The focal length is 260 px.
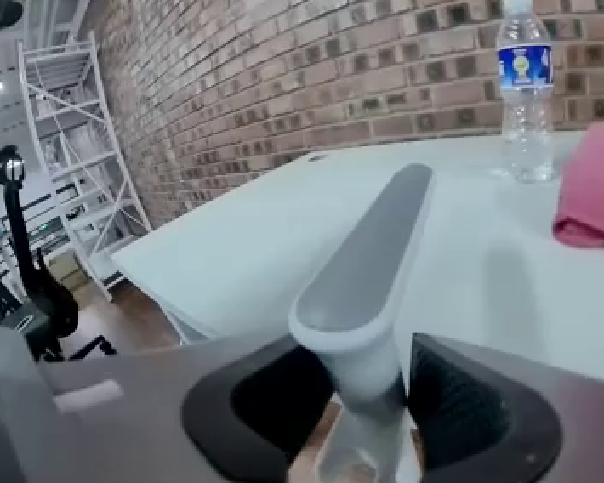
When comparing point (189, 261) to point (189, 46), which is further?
point (189, 46)

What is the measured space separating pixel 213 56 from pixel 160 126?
633mm

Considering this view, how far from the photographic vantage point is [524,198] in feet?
0.654

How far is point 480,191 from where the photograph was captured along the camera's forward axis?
246 mm

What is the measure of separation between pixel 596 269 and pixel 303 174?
0.508 metres

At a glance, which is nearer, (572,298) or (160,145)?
(572,298)

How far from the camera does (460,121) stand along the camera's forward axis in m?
0.465

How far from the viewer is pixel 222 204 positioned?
49.4 cm

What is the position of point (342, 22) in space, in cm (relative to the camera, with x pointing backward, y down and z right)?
(-49.8, -54.0, 7.2)

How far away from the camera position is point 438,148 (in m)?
0.450

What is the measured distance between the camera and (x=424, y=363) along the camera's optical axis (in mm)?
82

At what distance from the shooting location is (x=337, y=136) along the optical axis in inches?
27.02

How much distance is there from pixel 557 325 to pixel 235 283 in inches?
9.54

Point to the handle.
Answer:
[366, 261]

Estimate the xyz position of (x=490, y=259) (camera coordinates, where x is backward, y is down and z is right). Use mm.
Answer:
(-156, 18, 135)

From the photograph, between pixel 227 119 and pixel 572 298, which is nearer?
pixel 572 298

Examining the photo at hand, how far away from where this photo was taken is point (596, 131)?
10.7 cm

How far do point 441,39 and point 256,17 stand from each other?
22.56 inches
